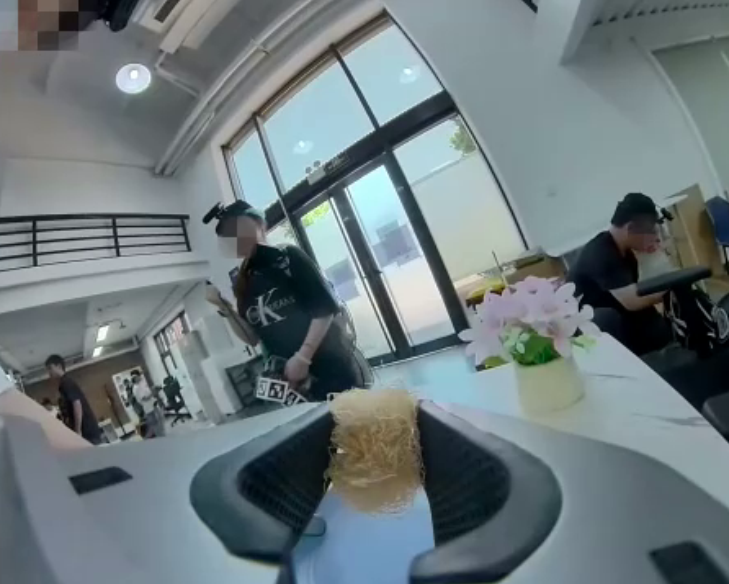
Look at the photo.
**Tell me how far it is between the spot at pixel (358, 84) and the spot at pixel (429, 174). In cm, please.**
~164 cm

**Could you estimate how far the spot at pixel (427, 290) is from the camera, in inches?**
It's 108 in away.

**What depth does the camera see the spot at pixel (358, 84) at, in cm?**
About 264 cm.

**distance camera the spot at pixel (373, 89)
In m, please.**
Close to 2.59 m.

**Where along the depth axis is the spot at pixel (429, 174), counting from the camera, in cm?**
It's about 254 cm away.

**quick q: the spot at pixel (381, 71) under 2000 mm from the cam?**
No.

